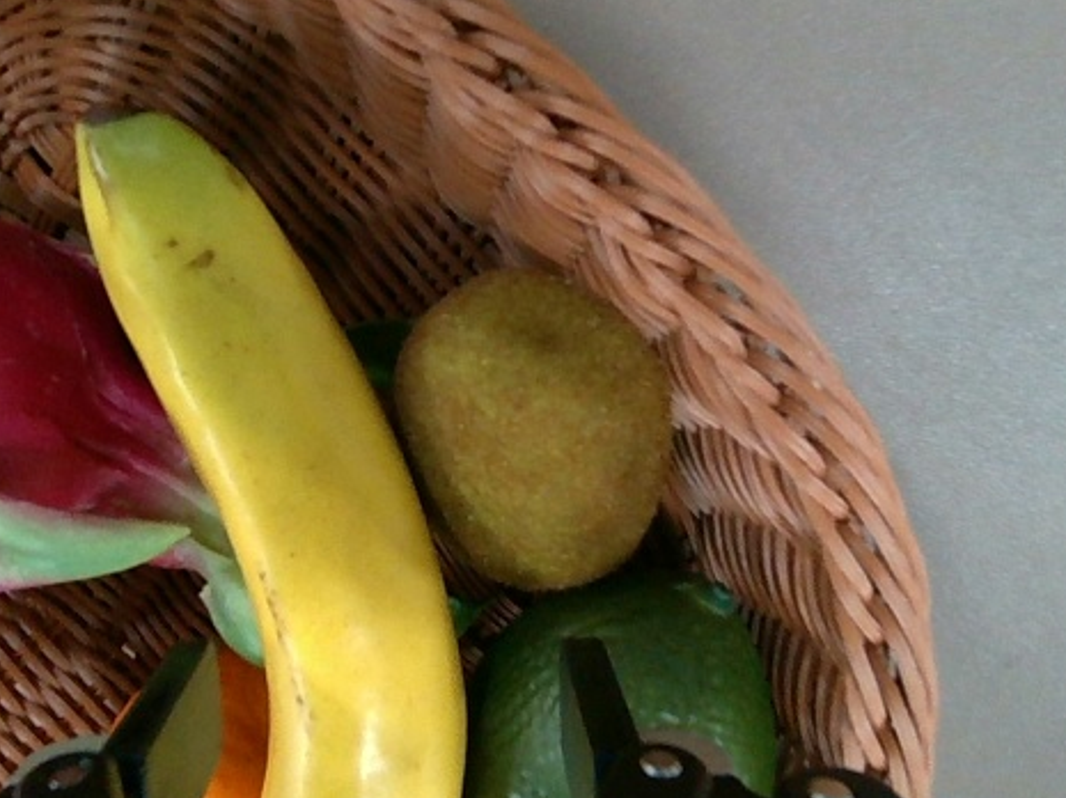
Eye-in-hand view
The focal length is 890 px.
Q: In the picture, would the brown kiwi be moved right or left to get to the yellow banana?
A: Left
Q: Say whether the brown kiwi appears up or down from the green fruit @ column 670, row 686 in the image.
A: Up
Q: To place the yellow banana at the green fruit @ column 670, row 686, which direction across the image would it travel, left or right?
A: Right
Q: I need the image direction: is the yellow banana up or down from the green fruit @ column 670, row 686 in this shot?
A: Up
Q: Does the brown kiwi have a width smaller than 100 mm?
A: Yes
